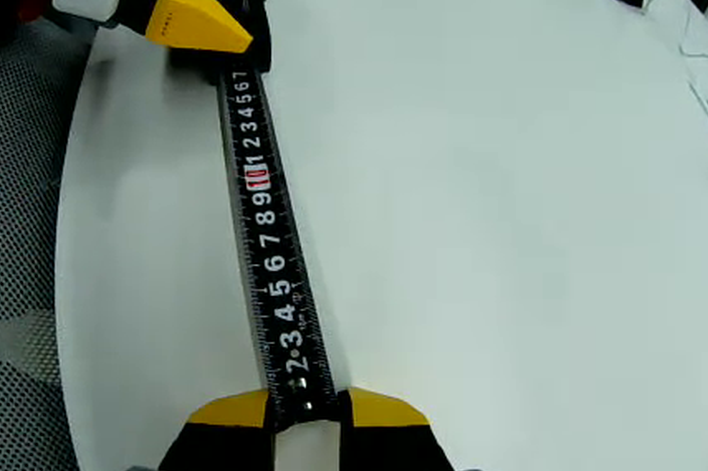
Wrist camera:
Any idea how wide the tape measure is?
22 mm
what depth is the tape measure at
104 mm
